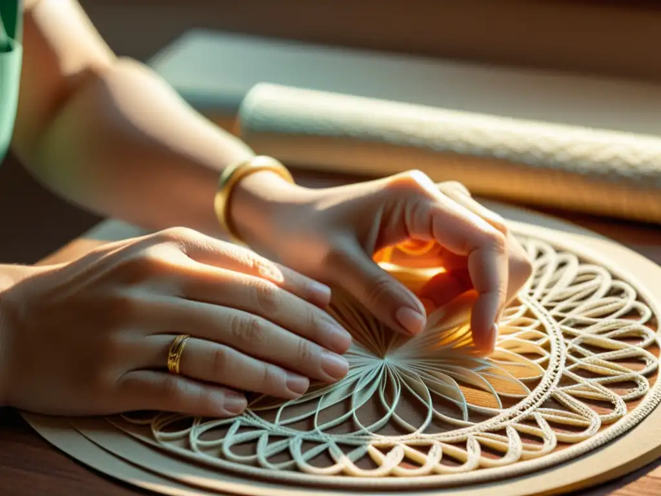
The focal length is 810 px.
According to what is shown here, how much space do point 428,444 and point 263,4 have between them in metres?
1.09

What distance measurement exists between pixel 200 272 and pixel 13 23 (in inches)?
8.7

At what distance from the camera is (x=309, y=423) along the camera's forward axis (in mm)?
585

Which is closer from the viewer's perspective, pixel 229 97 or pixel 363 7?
pixel 229 97

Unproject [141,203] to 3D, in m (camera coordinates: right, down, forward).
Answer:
(-0.20, -0.05, 0.86)

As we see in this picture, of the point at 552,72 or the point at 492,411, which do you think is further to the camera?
the point at 552,72

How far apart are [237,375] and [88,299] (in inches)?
4.9

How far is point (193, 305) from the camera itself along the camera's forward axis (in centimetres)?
60

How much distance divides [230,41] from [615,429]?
38.7 inches

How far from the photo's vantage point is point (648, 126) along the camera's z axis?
3.32ft

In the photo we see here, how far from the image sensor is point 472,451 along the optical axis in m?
0.55

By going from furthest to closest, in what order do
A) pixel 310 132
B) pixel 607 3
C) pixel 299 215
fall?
pixel 607 3
pixel 310 132
pixel 299 215

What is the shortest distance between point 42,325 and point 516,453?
352 mm

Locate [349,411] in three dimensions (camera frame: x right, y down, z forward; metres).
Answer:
(0.01, 0.12, 0.60)

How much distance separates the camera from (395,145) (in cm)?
94

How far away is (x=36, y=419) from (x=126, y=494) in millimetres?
108

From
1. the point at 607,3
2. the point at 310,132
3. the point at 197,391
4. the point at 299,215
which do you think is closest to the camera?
the point at 197,391

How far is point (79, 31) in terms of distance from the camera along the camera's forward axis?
3.07ft

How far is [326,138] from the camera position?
97 cm

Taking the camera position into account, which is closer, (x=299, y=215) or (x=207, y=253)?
(x=207, y=253)

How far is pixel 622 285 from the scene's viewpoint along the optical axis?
0.74 meters

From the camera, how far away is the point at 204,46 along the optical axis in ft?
4.32

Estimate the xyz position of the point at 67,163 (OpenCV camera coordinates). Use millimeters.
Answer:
(-290, -93, 893)
